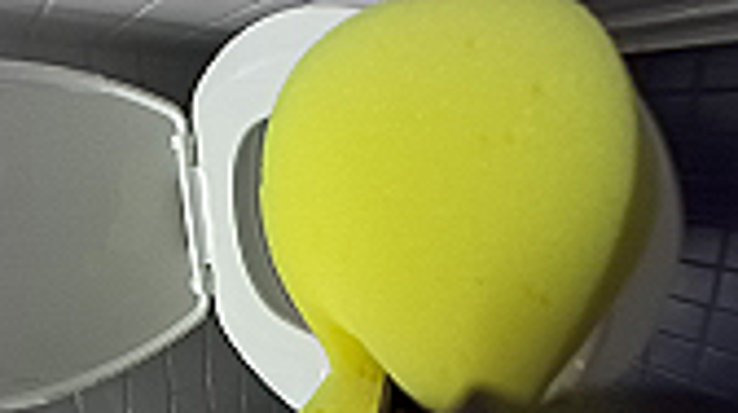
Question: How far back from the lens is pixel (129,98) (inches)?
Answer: 17.9

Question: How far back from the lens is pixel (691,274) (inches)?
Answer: 19.0

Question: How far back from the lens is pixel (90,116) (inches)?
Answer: 17.3

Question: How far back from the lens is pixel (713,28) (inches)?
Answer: 16.3

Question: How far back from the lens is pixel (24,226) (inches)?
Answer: 16.1

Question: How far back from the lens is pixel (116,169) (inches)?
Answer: 17.9

